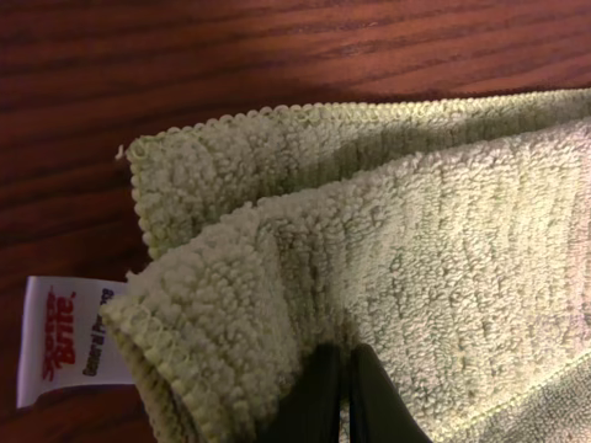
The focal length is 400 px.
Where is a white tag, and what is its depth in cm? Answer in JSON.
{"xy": [72, 357], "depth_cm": 7.6}
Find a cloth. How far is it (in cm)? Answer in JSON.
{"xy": [488, 235], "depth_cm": 10.9}
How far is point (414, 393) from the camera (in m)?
0.100
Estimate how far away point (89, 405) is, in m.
0.081
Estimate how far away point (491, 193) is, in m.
0.107
